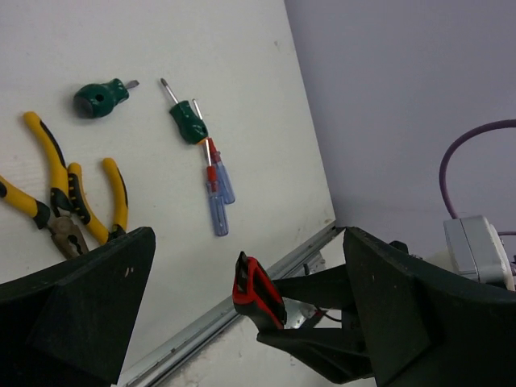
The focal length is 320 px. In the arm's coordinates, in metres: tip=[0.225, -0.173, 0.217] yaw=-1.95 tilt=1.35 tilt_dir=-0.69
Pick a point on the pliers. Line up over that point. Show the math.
Pliers: at (67, 237)
Going straight down, the gripper lands at: (50, 263)
Error right in the picture ≈ 0.007 m
Error up in the picture ≈ 0.023 m
Picture right, in the arm's axes = (cos(yaw), sin(yaw)) = (cos(-1.95), sin(-1.95)) = (-0.370, -0.929)
Picture up, in the arm's axes = (-sin(yaw), cos(yaw)) = (0.929, -0.370)
Move = error right · picture right + error up · picture up = 0.007 · (-0.370, -0.929) + 0.023 · (0.929, -0.370) = (0.019, -0.015) m
Target = tip + move = (0.225, -0.173) + (0.019, -0.015) = (0.244, -0.188) m
Distance to move = √(0.019² + (-0.015)²) = 0.024 m
Lined up before the move (within 0.02 m)? 0.024 ≥ 0.02, so no
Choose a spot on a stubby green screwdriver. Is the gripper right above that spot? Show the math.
Stubby green screwdriver: at (192, 128)
Going straight down, the gripper lands at: (50, 263)
Error right in the picture ≈ 0.129 m
Error up in the picture ≈ 0.185 m
Picture right, in the arm's axes = (cos(yaw), sin(yaw)) = (cos(-1.95), sin(-1.95)) = (-0.370, -0.929)
Picture up, in the arm's axes = (-sin(yaw), cos(yaw)) = (0.929, -0.370)
Move = error right · picture right + error up · picture up = 0.129 · (-0.370, -0.929) + 0.185 · (0.929, -0.370) = (0.124, -0.188) m
Target = tip + move = (0.225, -0.173) + (0.124, -0.188) = (0.349, -0.361) m
Distance to move = √(0.124² + (-0.188)²) = 0.225 m
Lined up (within 0.02 m)? 0.225 ≥ 0.02, so no
